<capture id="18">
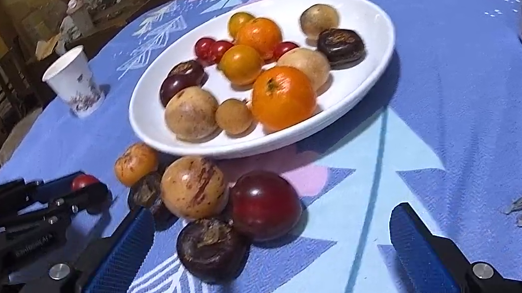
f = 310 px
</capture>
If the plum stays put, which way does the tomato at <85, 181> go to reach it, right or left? Right
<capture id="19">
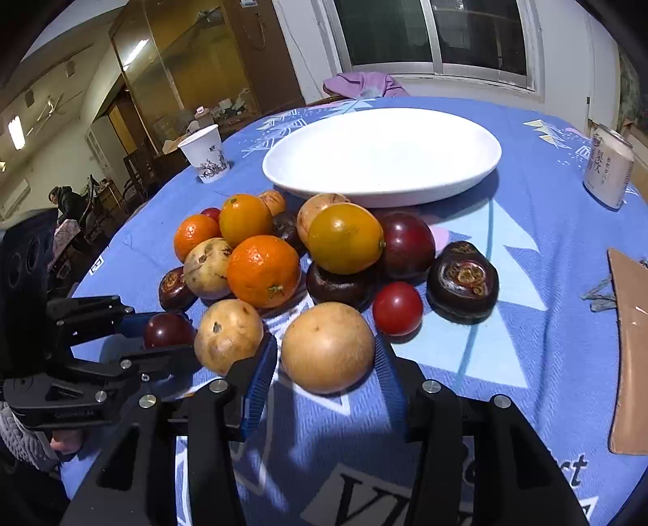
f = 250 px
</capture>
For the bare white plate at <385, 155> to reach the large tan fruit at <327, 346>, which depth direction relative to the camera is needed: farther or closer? Closer
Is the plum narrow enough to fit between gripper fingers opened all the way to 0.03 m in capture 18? No
